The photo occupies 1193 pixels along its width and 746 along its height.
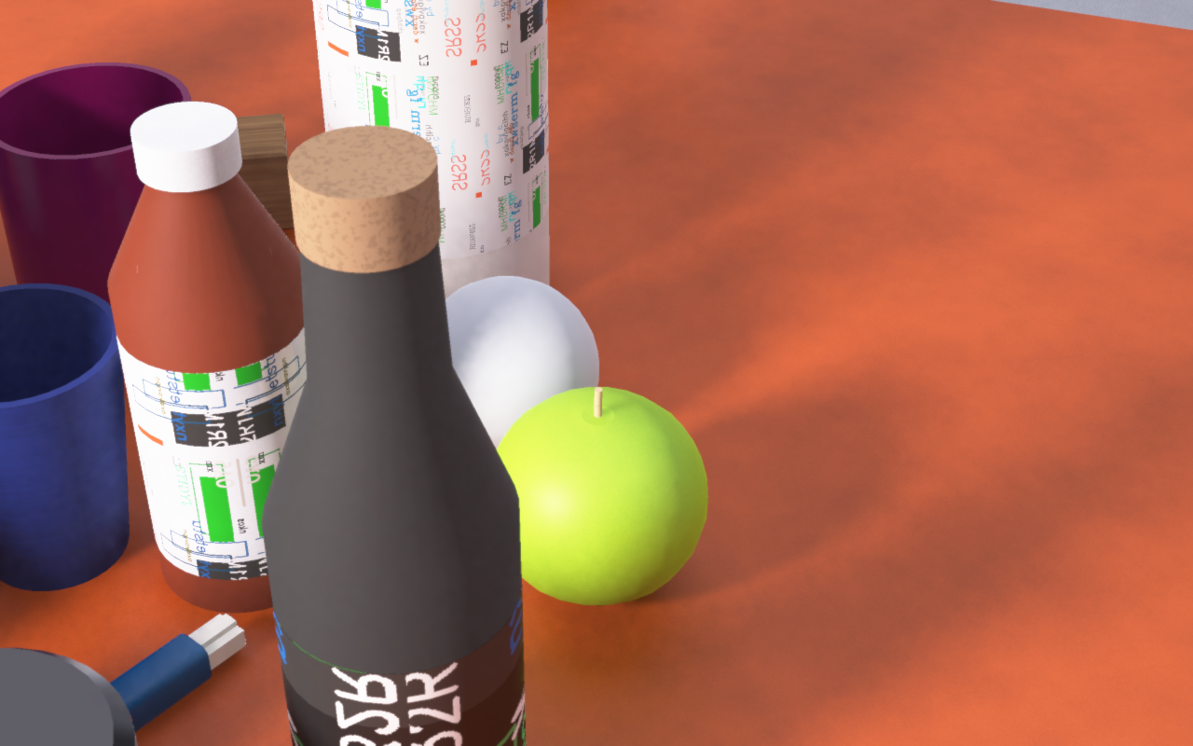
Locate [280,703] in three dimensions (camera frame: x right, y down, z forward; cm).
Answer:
(-9.9, 10.3, 53.9)

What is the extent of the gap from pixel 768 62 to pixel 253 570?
0.452m

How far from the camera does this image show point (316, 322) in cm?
35.9

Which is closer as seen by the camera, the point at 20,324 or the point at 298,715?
the point at 298,715

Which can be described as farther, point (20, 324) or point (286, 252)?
point (20, 324)

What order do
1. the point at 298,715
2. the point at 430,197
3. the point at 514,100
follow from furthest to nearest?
the point at 514,100, the point at 298,715, the point at 430,197

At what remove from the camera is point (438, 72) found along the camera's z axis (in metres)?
0.623

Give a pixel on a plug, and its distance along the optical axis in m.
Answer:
(177, 669), 0.532 m

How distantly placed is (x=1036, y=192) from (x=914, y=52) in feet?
0.483

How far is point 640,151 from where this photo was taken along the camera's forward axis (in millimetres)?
821

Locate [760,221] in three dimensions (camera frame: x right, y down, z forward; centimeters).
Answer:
(7.3, -6.8, 77.1)

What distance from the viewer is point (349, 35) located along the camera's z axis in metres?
0.625

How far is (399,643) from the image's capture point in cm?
38.7

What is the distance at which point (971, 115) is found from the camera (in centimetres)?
85.3

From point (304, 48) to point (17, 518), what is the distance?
41.5 cm

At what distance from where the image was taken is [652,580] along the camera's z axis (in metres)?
0.550

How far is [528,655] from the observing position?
556 millimetres

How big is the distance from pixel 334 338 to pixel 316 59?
1.864 ft
